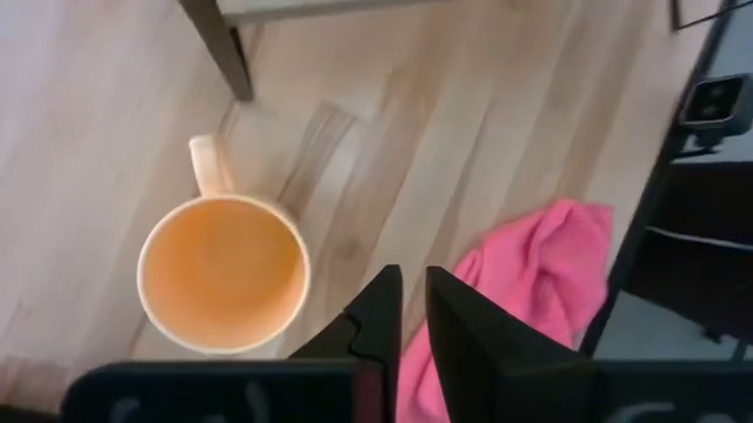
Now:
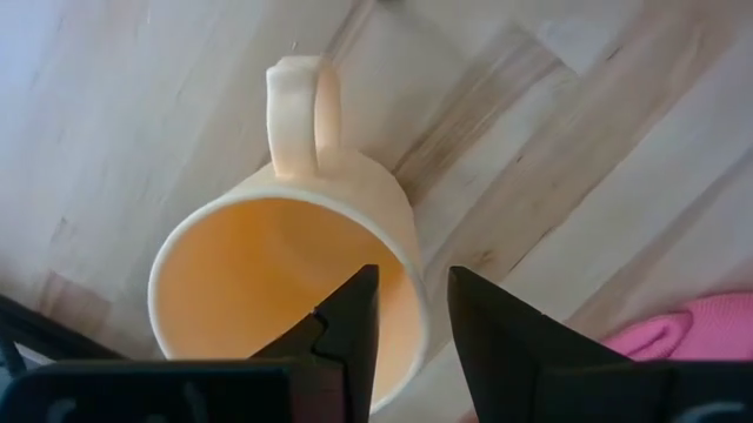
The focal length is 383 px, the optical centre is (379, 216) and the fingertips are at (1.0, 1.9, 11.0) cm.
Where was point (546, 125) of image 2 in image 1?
[361, 154]
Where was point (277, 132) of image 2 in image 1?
[200, 169]
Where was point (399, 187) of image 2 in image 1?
[286, 209]
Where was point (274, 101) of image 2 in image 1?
[196, 153]
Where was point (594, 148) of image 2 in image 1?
[393, 161]
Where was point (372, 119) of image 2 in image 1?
[256, 170]
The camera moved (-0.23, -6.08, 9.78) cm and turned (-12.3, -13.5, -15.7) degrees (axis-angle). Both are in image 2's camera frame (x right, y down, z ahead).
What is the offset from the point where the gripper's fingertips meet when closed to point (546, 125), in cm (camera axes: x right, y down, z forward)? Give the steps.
Same point in image 1: (361, 154)
Lens distortion: small
Without the rotation = (361, 154) rotated by (12.3, 13.5, 15.7) degrees = (484, 73)
Parallax in x = 484 - 546 = -62 px
Pixels from centre = 484 - 379 = 105 px
Depth = (focal length * move right - pixels from centre * move ahead) / parallax = (383 * (-0.23) - 105 * 9.78) / (-62) = (-88.09 - 1026.9) / (-62) = -1114.99 / (-62) = 18.0 cm
Right of the camera = (x - centre x) * depth / focal length = (546 - 379) * 18.0 / 383 = 7.8 cm
Down from the camera = (y - centre y) * depth / focal length = (125 - 216) * 18.0 / 383 = -4.3 cm
From the fingertips = (right, down, depth) - fingertips = (7.8, -4.3, 18.0) - (1.0, 1.9, 11.0) = (6.8, -6.2, 7.0) cm
Between the fingers? no
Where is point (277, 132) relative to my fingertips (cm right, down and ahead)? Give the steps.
Same point in image 1: (200, 169)
Lens distortion: small
Without the rotation = (200, 169) rotated by (12.3, 13.5, 15.7) degrees = (322, 54)
Parallax in y = 54 - 132 = -78 px
Pixels from centre = 54 - 216 = -162 px
Depth = (focal length * move down - pixels from centre * move ahead) / parallax = (383 * (-6.08) - (-162) * 9.78) / (-78) = (-2328.64 - (-1584.36)) / (-78) = -744.28 / (-78) = 9.5 cm
Right of the camera = (x - centre x) * depth / focal length = (277 - 379) * 9.5 / 383 = -2.5 cm
Down from the camera = (y - centre y) * depth / focal length = (132 - 216) * 9.5 / 383 = -2.1 cm
From the fingertips = (right, down, depth) - fingertips = (-2.5, -2.1, 9.5) - (1.0, 1.9, 11.0) = (-3.5, -4.0, -1.5) cm
Between the fingers? no
